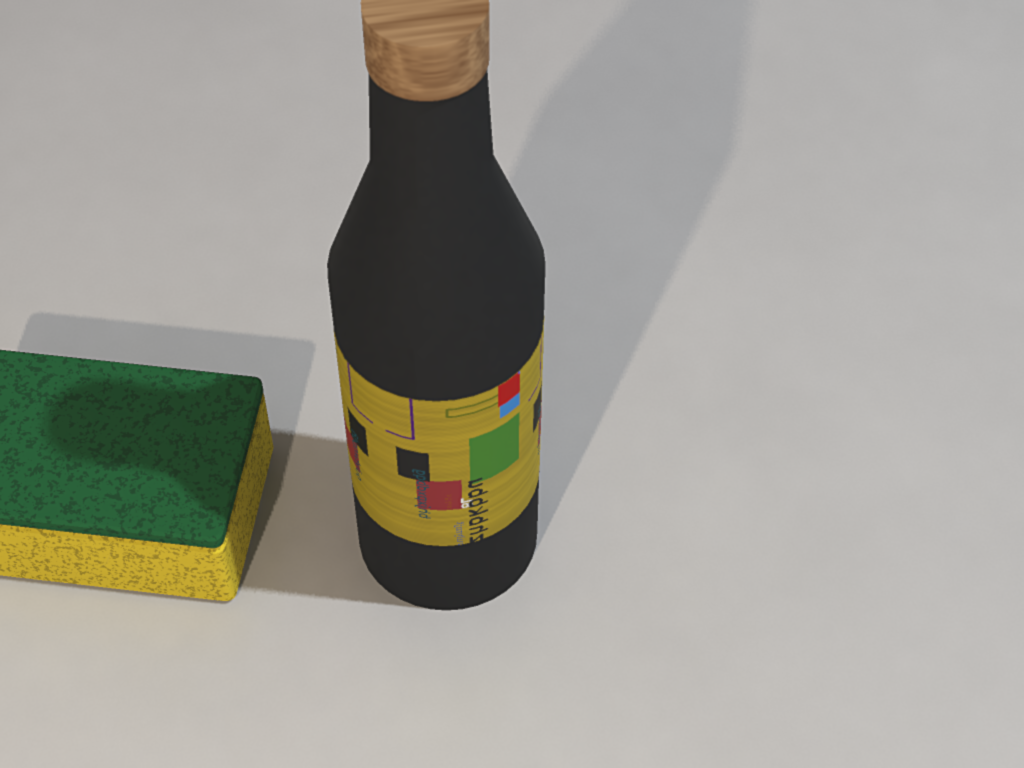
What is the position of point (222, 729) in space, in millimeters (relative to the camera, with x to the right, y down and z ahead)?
(-90, 108, 559)

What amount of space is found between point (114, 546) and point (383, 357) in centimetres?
13.5

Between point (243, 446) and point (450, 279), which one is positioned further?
point (243, 446)

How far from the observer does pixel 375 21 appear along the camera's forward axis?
414 mm

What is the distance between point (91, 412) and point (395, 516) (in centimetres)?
11.2

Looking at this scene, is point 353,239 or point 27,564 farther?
point 27,564

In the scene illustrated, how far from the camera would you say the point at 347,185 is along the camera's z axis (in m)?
0.698

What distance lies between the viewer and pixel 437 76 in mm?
416

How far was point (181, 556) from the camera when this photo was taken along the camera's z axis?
56.4 cm

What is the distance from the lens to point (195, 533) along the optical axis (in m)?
0.555

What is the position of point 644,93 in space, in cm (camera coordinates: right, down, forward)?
(5.4, -11.8, 72.9)

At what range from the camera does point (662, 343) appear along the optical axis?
652mm

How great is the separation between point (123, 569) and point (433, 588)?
0.100 meters

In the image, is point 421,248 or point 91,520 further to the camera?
point 91,520

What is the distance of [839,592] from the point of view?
589 millimetres

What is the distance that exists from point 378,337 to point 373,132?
0.060m

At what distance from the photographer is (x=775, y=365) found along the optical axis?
646mm
